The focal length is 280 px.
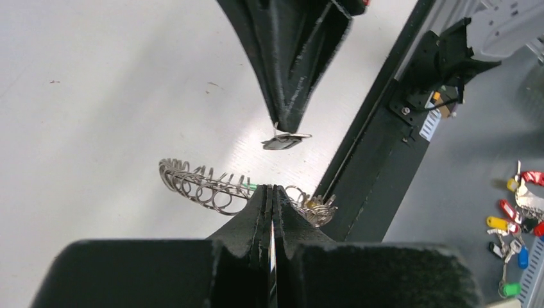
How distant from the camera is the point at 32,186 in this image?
370 millimetres

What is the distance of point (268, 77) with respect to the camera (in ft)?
0.544

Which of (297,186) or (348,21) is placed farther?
(297,186)

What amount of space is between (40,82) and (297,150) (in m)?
0.385

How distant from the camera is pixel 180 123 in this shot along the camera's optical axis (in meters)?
0.424

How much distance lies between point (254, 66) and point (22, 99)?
0.392 meters

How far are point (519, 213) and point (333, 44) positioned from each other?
658 mm

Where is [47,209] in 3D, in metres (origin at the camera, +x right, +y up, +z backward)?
(-0.308, -0.071, -0.372)

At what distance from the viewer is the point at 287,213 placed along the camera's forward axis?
9.9 centimetres

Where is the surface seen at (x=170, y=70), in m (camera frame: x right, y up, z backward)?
(-0.160, 0.132, -0.426)

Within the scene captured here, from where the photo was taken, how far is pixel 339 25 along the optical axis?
174 mm

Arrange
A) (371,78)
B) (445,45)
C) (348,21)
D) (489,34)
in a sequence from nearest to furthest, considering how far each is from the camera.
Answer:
(348,21) < (489,34) < (445,45) < (371,78)

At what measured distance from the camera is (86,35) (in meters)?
0.400

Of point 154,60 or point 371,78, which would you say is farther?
point 371,78

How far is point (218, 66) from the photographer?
44.5cm

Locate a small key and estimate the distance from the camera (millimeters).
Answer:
(283, 142), 198 millimeters

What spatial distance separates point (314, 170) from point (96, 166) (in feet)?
1.079

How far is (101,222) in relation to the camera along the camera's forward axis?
38.8 centimetres
